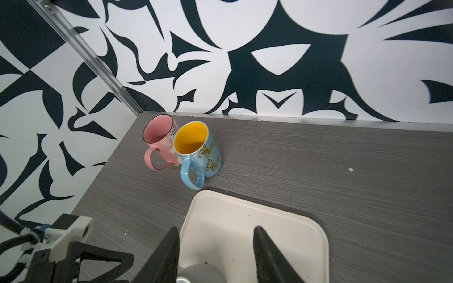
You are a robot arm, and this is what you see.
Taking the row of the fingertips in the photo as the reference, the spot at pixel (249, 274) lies below it.
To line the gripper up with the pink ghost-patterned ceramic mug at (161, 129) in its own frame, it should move 155 millimetres to the left and 70 millimetres down.
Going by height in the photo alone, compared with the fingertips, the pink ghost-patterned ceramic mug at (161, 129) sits higher.
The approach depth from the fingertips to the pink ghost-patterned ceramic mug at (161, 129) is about 329 millimetres.
